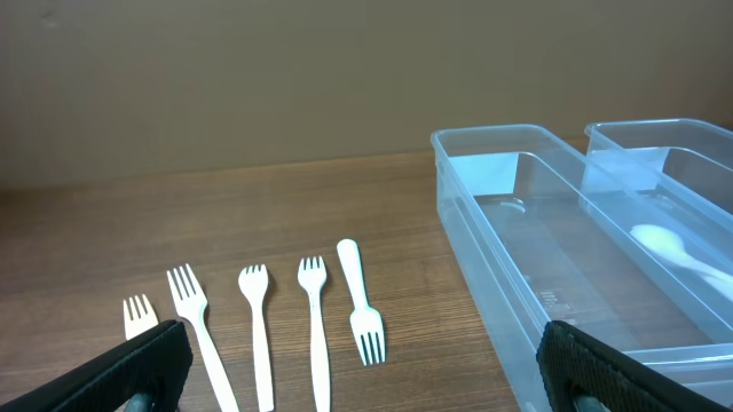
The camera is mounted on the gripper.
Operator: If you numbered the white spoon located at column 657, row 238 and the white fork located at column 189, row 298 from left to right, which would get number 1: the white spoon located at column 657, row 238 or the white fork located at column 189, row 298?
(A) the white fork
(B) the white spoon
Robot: A
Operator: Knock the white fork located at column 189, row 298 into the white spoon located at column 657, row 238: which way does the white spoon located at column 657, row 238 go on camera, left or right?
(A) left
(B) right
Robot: B
